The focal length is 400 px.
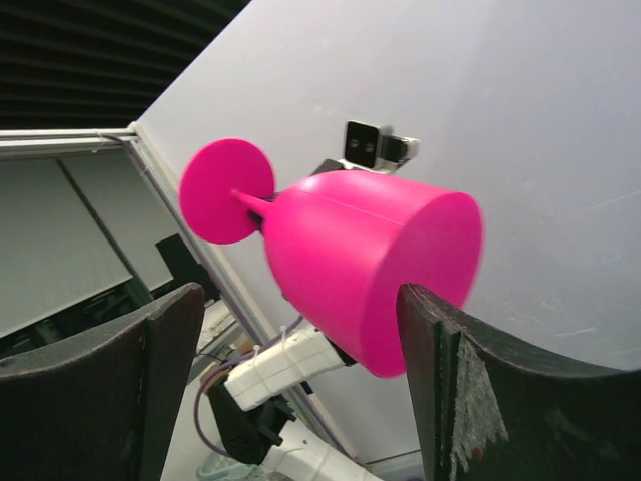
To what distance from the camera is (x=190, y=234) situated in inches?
33.71

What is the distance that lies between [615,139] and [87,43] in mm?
2655

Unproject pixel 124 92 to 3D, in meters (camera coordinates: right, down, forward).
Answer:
(-1.436, -1.106, 2.853)

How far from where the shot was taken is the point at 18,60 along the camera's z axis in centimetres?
205.4

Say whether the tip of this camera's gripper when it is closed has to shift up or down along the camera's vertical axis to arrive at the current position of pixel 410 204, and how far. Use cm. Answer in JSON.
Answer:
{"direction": "up", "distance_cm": 3.2}

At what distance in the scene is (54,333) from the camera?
251.6cm

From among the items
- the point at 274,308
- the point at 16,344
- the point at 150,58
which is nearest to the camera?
the point at 274,308

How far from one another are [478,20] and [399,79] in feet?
0.467

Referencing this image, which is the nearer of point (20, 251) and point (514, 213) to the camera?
point (514, 213)

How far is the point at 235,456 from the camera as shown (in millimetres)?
545

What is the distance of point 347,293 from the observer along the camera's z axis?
0.154 metres

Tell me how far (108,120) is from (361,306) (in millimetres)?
3471

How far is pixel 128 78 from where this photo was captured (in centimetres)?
270.9

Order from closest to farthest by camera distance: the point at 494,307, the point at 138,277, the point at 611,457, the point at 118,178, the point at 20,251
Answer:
1. the point at 611,457
2. the point at 494,307
3. the point at 20,251
4. the point at 138,277
5. the point at 118,178

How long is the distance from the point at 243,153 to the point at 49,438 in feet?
0.785

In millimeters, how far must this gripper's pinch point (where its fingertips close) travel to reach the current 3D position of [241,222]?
156

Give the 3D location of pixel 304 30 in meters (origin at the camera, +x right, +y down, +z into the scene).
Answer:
(-0.029, -0.378, 0.693)

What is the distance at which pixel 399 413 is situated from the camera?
847 millimetres

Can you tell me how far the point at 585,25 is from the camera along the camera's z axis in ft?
1.817

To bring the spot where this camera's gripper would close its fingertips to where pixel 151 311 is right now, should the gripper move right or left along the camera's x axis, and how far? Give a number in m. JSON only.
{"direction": "left", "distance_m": 0.038}

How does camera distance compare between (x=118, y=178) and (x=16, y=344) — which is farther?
(x=118, y=178)

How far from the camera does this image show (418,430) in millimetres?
120

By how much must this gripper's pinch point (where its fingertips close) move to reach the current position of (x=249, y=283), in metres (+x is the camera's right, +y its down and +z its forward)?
(-0.154, 0.071, 0.748)

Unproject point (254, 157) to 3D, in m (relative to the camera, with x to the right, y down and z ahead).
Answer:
(-0.048, -0.063, 0.286)

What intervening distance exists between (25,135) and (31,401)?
2.528ft

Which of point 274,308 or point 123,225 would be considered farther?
point 123,225

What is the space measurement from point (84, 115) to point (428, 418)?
132.81 inches
